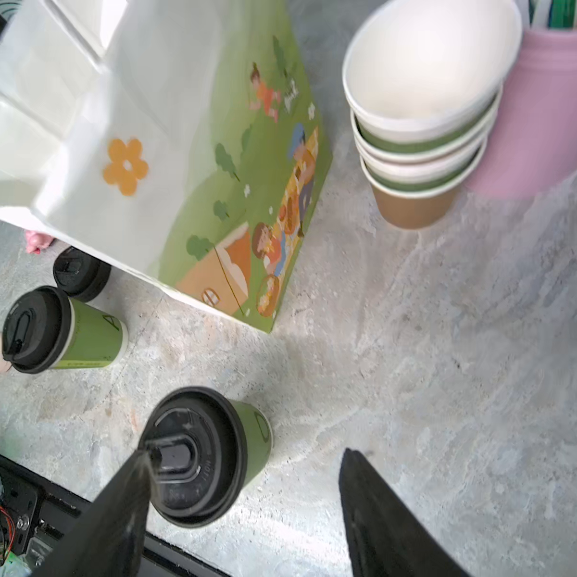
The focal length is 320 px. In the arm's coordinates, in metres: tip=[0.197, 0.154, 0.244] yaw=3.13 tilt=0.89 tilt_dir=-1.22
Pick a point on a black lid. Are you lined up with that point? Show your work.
Black lid: pixel (35, 329)
Going straight down, the gripper lands at: (343, 426)
Error right in the image ≈ -0.282 m
Error up in the image ≈ 0.089 m
Image right, in the arm's axes = (cos(yaw), sin(yaw)) = (cos(3.13), sin(3.13)) = (-1.000, 0.012)
Image up, in the arm's axes = (-sin(yaw), cos(yaw)) = (-0.012, -1.000)
Move = error right × image right + error up × image up = -0.282 × (-1.000, 0.012) + 0.089 × (-0.012, -1.000) = (0.281, -0.092) m
Target = tip + move = (0.197, 0.154) + (0.281, -0.092) = (0.478, 0.062) m
Distance to move = √(0.281² + (-0.092)²) = 0.296 m
Lined up (within 0.02 m)? 0.296 ≥ 0.02, so no
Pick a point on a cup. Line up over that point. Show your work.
Cup: pixel (206, 437)
Going straight down, the gripper lands at: (343, 426)
Error right in the image ≈ -0.078 m
Error up in the image ≈ -0.002 m
Image right, in the arm's axes = (cos(yaw), sin(yaw)) = (cos(3.13), sin(3.13)) = (-1.000, 0.012)
Image up, in the arm's axes = (-sin(yaw), cos(yaw)) = (-0.012, -1.000)
Move = error right × image right + error up × image up = -0.078 × (-1.000, 0.012) + (-0.002) × (-0.012, -1.000) = (0.078, 0.001) m
Target = tip + move = (0.197, 0.154) + (0.078, 0.001) = (0.275, 0.155) m
Distance to move = √(0.078² + 0.001²) = 0.078 m
Lined up before the move (within 0.02 m)? 0.078 ≥ 0.02, so no
